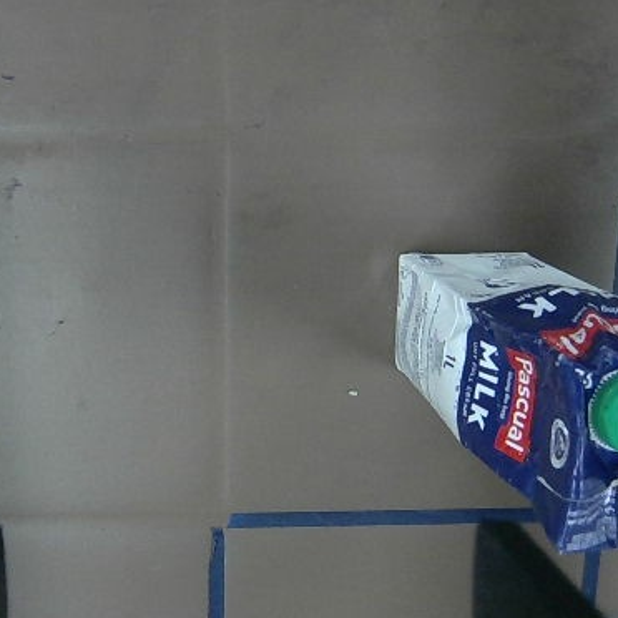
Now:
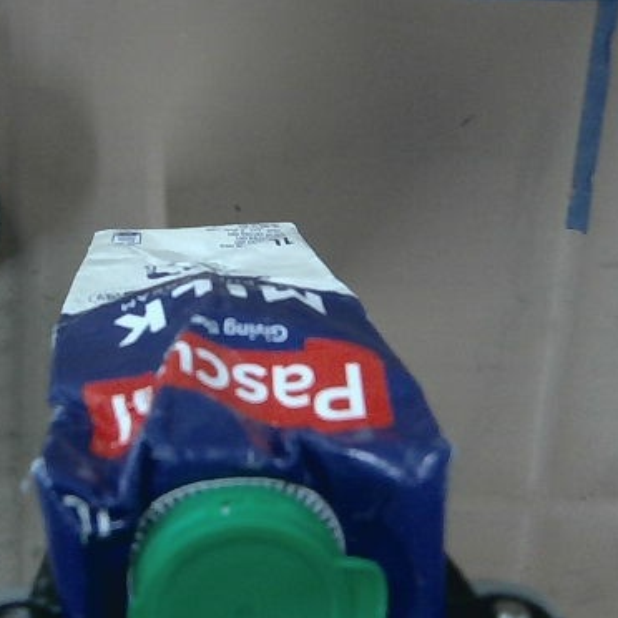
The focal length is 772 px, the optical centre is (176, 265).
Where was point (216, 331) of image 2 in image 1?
moved
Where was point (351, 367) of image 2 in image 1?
moved
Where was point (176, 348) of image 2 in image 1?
moved
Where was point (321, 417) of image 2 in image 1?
moved
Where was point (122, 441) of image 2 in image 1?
moved
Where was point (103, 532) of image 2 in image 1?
moved
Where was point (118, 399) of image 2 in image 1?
moved
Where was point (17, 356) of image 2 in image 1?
out of view
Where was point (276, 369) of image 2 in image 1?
moved
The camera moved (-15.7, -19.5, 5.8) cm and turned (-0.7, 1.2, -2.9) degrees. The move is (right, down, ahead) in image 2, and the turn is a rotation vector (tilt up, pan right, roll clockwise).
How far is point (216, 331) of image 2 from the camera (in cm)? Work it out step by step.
Match in image 1: it moved, so can't triangulate
Estimated depth: about 14.4 cm
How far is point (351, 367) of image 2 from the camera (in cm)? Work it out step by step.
Match in image 1: it moved, so can't triangulate
Estimated depth: about 13.3 cm
